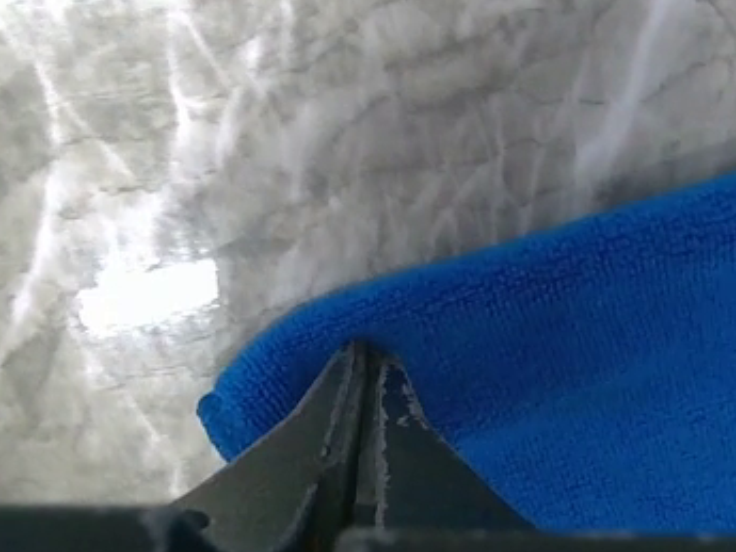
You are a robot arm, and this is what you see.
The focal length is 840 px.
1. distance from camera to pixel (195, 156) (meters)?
Approximately 0.138 meters
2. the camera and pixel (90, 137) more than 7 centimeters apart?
Yes
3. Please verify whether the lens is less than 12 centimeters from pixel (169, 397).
No
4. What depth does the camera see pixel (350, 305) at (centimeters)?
Approximately 14.6 centimeters
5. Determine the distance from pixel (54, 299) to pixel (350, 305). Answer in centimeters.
Approximately 5.2 centimeters
